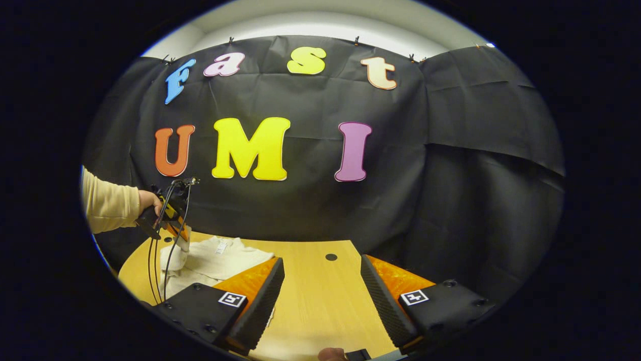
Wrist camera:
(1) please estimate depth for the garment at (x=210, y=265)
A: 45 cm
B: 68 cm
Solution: A
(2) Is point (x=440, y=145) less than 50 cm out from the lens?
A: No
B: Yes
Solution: A
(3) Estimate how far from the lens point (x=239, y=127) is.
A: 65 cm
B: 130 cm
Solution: A
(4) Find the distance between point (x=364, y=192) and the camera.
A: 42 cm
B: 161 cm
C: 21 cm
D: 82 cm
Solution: D
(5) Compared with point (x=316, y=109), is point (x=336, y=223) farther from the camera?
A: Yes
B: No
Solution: A
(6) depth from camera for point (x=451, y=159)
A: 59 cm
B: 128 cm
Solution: A
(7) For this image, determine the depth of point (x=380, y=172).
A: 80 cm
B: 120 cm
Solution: A
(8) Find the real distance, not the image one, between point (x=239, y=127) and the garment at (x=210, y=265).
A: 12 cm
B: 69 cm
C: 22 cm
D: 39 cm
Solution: B
